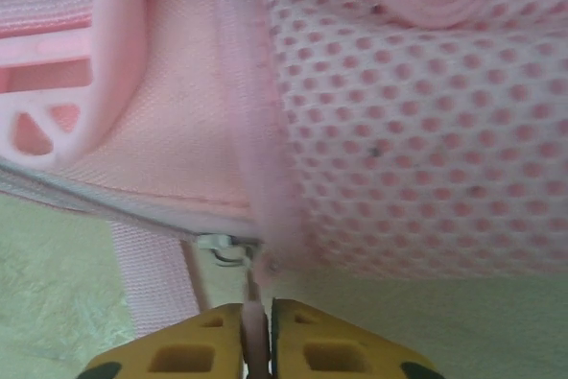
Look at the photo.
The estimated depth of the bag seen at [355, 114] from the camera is 2.2 inches.
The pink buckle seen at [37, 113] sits 2.6 inches from the gripper's fingertips.
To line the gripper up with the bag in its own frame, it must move 2.2 inches up.
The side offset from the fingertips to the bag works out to 0.5 inches right.
